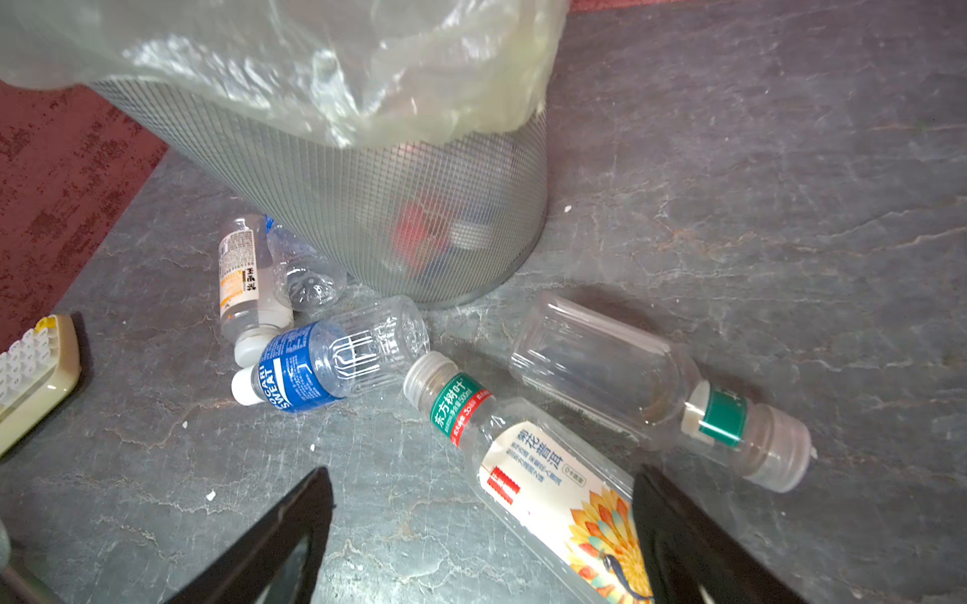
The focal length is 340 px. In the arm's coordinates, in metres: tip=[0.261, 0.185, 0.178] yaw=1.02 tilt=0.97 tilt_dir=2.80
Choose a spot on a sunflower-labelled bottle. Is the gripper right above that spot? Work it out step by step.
Sunflower-labelled bottle: at (552, 487)
Going straight down, the gripper lands at: (530, 481)
Error right in the image ≈ 0.011 m
Error up in the image ≈ -0.003 m
Image right, in the arm's axes = (cos(yaw), sin(yaw)) = (cos(1.02), sin(1.02)) = (0.523, 0.852)
Image up, in the arm's axes = (-sin(yaw), cos(yaw)) = (-0.852, 0.523)
Move = error right × image right + error up × image up = 0.011 × (0.523, 0.852) + (-0.003) × (-0.852, 0.523) = (0.008, 0.008) m
New position = tip + move = (0.261, 0.185) + (0.008, 0.008) = (0.269, 0.193) m
Distance to move = √(0.008² + 0.008²) = 0.011 m
Lined up (within 0.02 m)? 0.011 < 0.02, so yes
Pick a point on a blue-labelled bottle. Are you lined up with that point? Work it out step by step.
Blue-labelled bottle: at (354, 353)
Going straight down, the gripper lands at: (530, 481)
Error right in the image ≈ -0.123 m
Error up in the image ≈ 0.078 m
Image right, in the arm's axes = (cos(yaw), sin(yaw)) = (cos(1.02), sin(1.02)) = (0.523, 0.852)
Image up, in the arm's axes = (-sin(yaw), cos(yaw)) = (-0.852, 0.523)
Move = error right × image right + error up × image up = -0.123 × (0.523, 0.852) + 0.078 × (-0.852, 0.523) = (-0.131, -0.064) m
New position = tip + move = (0.261, 0.185) + (-0.131, -0.064) = (0.130, 0.121) m
Distance to move = √((-0.131)² + (-0.064)²) = 0.146 m
Lined up (within 0.02 m)? 0.146 ≥ 0.02, so no
